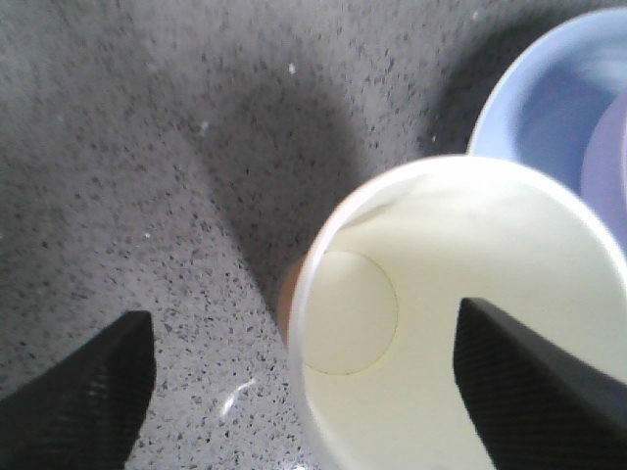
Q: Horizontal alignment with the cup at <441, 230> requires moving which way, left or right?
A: right
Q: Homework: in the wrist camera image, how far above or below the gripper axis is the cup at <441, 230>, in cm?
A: 0.5 cm up
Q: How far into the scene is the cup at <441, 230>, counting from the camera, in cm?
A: approx. 16.8 cm
